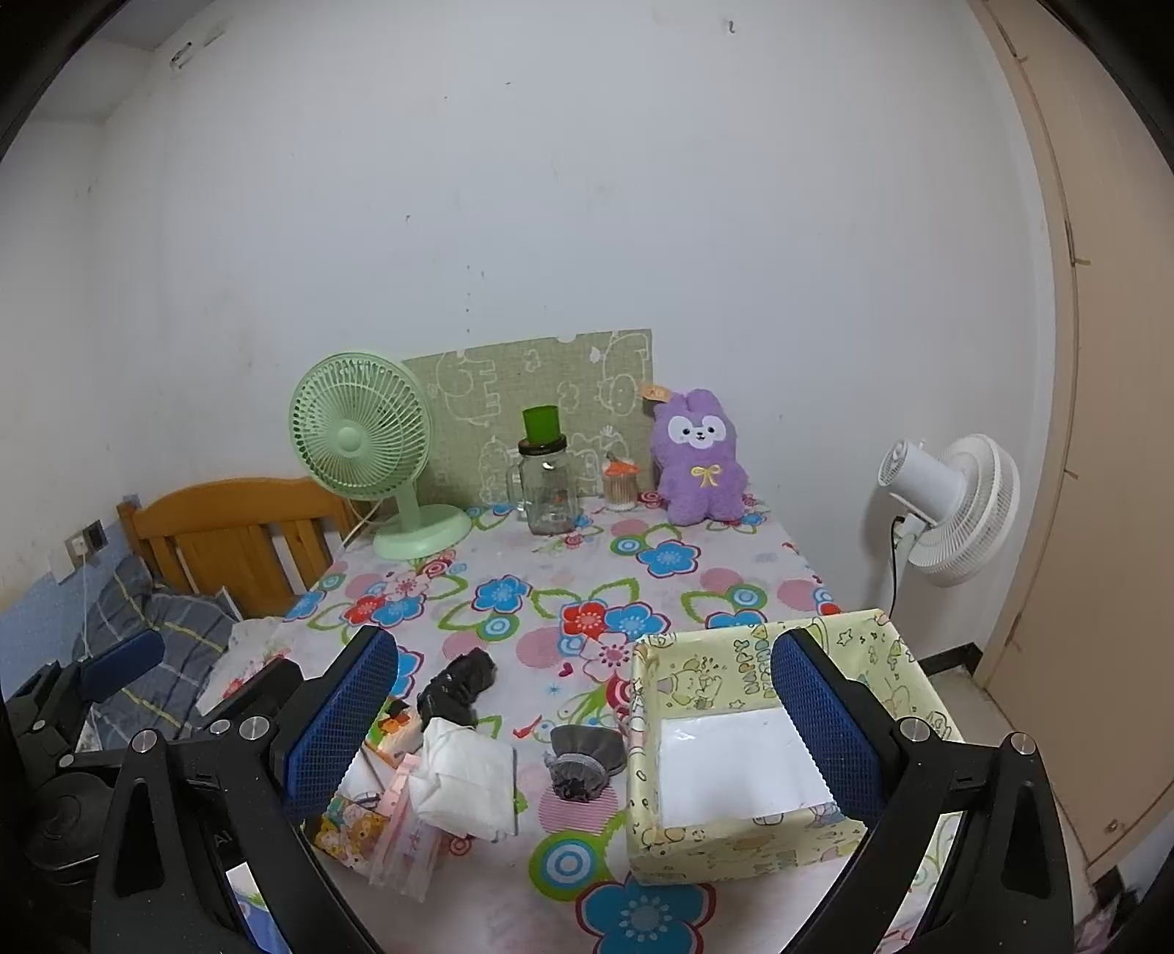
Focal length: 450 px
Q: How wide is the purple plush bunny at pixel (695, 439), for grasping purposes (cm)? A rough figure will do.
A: roughly 12cm
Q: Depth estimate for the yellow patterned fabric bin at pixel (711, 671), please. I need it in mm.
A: roughly 308mm
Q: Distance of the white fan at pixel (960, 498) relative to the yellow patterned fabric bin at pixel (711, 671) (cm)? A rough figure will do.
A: roughly 63cm
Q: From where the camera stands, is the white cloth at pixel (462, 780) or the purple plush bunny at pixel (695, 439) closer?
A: the white cloth
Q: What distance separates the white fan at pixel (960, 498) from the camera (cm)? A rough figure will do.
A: roughly 58cm
